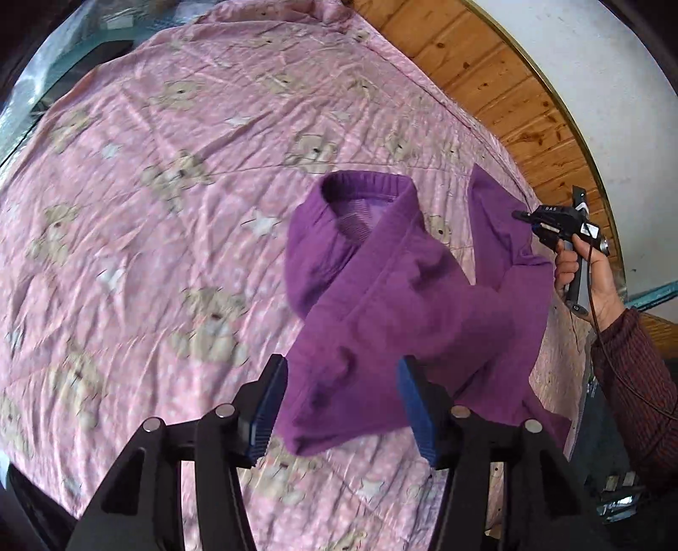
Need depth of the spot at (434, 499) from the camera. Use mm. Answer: 211 mm
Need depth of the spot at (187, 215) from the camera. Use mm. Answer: 166 mm
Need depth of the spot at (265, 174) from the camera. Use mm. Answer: 202 mm
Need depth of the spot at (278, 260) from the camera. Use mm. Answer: 195 mm
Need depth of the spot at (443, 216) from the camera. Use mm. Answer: 301 mm
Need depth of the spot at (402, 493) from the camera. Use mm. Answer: 197 mm
